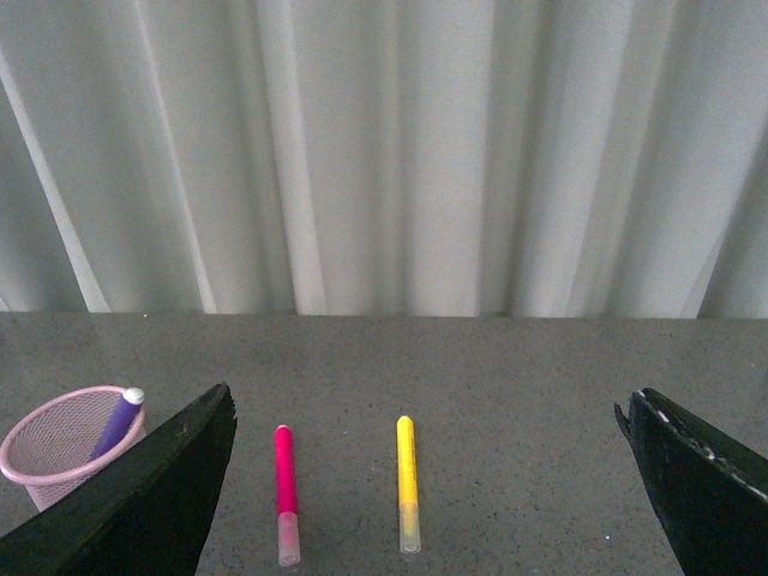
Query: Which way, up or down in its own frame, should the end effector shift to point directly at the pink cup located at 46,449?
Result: down
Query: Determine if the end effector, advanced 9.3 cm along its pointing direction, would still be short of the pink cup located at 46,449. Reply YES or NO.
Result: YES
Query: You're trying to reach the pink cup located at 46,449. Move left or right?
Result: left
